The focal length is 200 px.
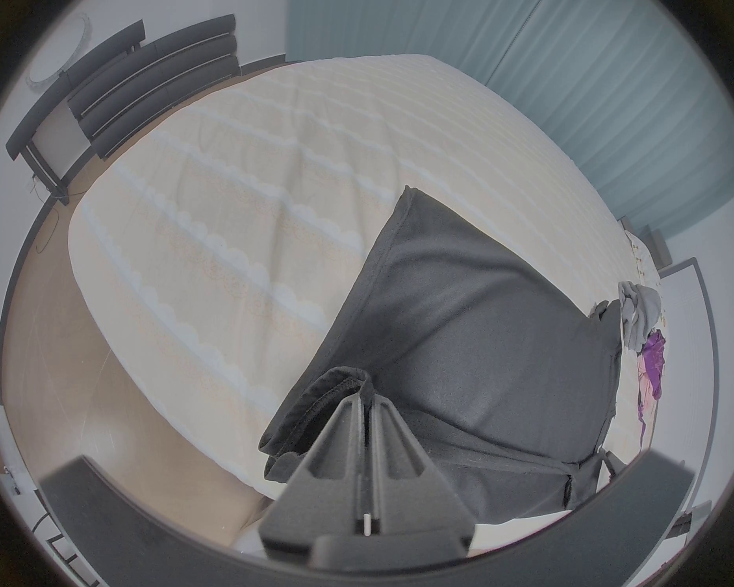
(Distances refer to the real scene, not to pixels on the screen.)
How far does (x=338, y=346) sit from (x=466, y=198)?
10.15 inches

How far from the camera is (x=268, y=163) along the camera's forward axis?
202 mm

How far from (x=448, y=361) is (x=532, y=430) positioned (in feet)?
0.528

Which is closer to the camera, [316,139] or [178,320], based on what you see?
[178,320]

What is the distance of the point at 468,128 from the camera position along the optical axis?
13.52 inches

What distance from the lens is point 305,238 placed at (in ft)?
0.605

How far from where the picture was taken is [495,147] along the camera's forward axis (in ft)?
1.137

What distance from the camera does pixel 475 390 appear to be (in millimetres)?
175

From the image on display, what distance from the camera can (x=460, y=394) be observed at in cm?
17.0

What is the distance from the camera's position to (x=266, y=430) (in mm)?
130

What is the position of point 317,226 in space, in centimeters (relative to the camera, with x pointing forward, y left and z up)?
(19.0, 4.8, 6.4)

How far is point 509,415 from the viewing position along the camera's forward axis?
17.4cm

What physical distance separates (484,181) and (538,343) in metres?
0.258

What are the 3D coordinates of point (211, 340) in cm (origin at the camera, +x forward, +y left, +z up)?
(14.0, 12.6, -3.8)

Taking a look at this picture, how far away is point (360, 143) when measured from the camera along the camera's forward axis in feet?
0.797

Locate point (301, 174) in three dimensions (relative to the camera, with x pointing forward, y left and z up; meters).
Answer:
(0.205, 0.073, 0.133)

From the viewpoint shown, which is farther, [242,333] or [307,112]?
[307,112]

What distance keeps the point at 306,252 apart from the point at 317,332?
7.2 cm

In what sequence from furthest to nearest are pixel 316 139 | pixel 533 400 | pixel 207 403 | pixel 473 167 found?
pixel 473 167 > pixel 316 139 > pixel 533 400 > pixel 207 403

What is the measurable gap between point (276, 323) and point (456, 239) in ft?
0.652

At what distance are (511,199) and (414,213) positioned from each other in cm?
22.7

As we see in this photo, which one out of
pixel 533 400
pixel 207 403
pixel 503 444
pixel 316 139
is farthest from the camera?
pixel 316 139

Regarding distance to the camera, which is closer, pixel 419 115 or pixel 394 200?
pixel 394 200
